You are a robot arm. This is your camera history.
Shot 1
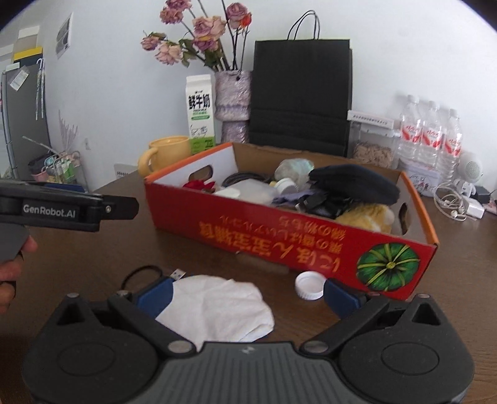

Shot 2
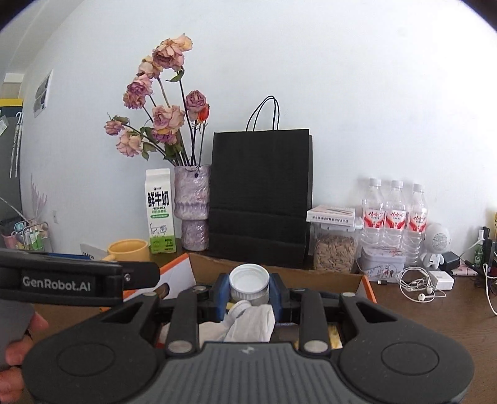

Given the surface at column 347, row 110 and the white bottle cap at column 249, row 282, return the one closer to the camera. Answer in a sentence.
Of the two, the surface at column 347, row 110 and the white bottle cap at column 249, row 282, the one nearest the camera is the white bottle cap at column 249, row 282.

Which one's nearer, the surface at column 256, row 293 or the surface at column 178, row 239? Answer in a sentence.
Comparing the surface at column 256, row 293 and the surface at column 178, row 239, the smaller distance from the camera belongs to the surface at column 256, row 293.

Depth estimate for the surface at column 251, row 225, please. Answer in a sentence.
From the viewpoint of this photo, the surface at column 251, row 225 is 561 millimeters away.

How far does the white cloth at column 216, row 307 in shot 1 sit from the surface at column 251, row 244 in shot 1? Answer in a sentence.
From the surface at column 251, row 244 in shot 1 to the white cloth at column 216, row 307 in shot 1 it is 77 millimeters.

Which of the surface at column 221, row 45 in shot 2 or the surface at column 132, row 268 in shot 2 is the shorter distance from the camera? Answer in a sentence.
Out of the surface at column 221, row 45 in shot 2 and the surface at column 132, row 268 in shot 2, closest to the camera is the surface at column 132, row 268 in shot 2.

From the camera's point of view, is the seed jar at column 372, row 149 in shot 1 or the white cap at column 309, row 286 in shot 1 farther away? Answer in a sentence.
Depth comparison of the white cap at column 309, row 286 in shot 1 and the seed jar at column 372, row 149 in shot 1: the farther is the seed jar.

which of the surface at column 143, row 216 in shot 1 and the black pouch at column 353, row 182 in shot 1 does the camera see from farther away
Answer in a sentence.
Of the pair the surface at column 143, row 216 in shot 1 and the black pouch at column 353, row 182 in shot 1, the one farther out is the surface at column 143, row 216 in shot 1.

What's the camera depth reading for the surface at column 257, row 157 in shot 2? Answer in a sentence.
The surface at column 257, row 157 in shot 2 appears at a camera distance of 527 millimeters.

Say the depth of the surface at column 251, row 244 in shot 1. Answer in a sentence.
The estimated depth of the surface at column 251, row 244 in shot 1 from the camera is 232 millimeters.

